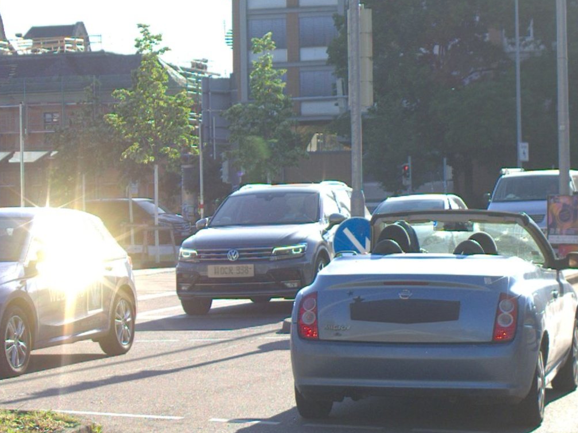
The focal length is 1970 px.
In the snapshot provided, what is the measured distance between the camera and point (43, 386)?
15.6 m

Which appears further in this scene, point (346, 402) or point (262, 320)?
point (262, 320)

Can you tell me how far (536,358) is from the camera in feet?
40.4

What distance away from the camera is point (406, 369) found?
12210 mm

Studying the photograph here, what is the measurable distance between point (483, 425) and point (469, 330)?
1.13 metres

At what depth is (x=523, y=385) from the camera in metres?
12.2

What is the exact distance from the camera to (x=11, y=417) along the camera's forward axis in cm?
1234

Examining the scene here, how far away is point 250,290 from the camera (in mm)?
24710

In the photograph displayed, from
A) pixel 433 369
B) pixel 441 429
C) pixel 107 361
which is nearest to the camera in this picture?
pixel 433 369

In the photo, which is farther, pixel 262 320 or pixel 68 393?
pixel 262 320

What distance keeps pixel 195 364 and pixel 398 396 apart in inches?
215

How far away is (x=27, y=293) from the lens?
54.4ft

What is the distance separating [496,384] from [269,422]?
5.85 feet

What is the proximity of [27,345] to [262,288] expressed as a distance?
8.41 metres

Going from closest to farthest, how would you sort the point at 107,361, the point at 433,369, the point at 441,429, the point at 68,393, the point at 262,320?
1. the point at 433,369
2. the point at 441,429
3. the point at 68,393
4. the point at 107,361
5. the point at 262,320

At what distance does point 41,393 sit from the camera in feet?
49.3

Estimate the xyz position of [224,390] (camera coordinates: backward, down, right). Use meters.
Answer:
(-15.31, 1.35, -0.50)

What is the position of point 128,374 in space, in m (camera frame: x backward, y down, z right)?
(-16.67, 1.33, -1.36)

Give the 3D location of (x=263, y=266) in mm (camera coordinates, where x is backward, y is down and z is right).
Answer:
(-24670, 620, -325)

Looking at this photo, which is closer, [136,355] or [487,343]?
[487,343]

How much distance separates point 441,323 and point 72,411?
9.23 feet

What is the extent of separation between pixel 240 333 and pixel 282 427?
28.4 ft

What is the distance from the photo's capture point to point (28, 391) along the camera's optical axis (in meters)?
15.1
